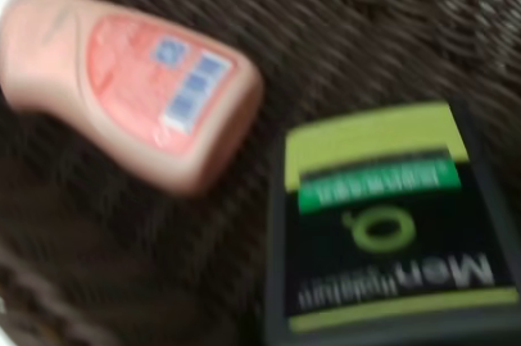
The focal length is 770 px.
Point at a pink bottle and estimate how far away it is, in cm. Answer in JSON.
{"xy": [122, 80], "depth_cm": 25.2}
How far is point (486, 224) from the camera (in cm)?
18.5
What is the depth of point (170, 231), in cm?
26.4
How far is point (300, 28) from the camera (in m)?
0.287
